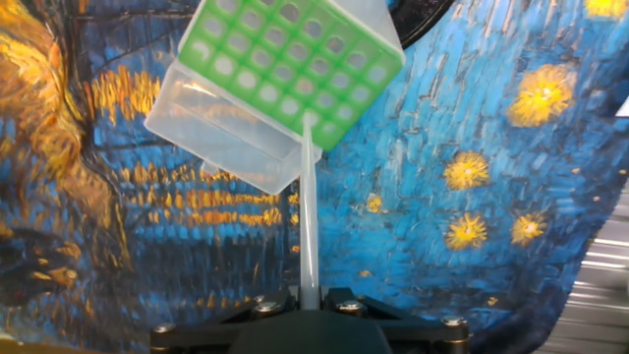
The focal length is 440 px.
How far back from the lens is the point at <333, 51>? about 27.6 cm
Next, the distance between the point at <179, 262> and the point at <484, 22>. about 47.4 cm
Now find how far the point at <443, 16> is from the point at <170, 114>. about 24.9 cm
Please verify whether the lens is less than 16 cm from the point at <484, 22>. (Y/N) N
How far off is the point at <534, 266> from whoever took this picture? about 57.5 cm
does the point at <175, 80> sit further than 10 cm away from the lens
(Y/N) Y
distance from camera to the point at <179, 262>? about 61.0 cm
